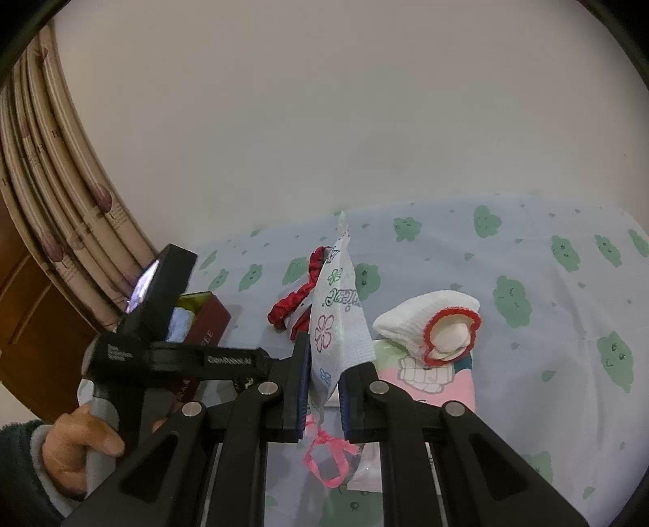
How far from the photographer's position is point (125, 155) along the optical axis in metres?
0.55

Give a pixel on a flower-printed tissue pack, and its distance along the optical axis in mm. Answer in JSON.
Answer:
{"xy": [337, 320], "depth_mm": 86}

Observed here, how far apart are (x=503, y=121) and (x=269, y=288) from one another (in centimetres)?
46.3

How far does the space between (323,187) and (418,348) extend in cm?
36.5

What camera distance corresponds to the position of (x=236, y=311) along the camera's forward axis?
37.4 centimetres

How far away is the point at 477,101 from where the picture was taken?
0.824 feet

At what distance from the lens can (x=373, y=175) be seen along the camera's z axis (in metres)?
0.41

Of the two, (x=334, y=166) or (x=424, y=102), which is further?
(x=334, y=166)

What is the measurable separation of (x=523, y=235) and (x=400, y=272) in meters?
0.19

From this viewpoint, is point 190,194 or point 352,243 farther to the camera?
point 190,194

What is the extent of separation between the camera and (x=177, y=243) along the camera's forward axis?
0.77m

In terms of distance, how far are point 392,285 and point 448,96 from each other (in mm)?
299

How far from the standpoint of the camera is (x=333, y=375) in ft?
0.27

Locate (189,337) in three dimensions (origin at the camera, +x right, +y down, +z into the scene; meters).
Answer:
(-0.173, 0.079, 0.282)

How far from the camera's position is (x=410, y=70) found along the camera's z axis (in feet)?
0.85

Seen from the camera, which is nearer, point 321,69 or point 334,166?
point 321,69

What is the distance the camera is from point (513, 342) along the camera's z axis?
0.574 ft

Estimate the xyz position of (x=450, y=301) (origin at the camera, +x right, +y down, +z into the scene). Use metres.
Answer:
(0.102, 0.021, 0.182)
